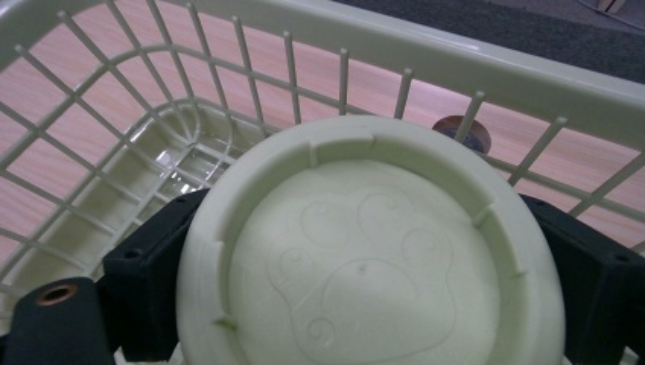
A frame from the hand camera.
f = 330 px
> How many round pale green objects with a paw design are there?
There is one round pale green object with a paw design.
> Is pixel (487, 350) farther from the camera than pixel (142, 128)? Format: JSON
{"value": false}
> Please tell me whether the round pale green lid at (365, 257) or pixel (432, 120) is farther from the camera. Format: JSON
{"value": "pixel (432, 120)"}
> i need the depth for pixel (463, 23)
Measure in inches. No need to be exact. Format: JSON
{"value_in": 46}
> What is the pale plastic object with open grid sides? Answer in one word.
Basket
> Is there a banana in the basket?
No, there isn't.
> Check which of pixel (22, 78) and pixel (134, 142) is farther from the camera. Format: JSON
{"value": "pixel (22, 78)"}
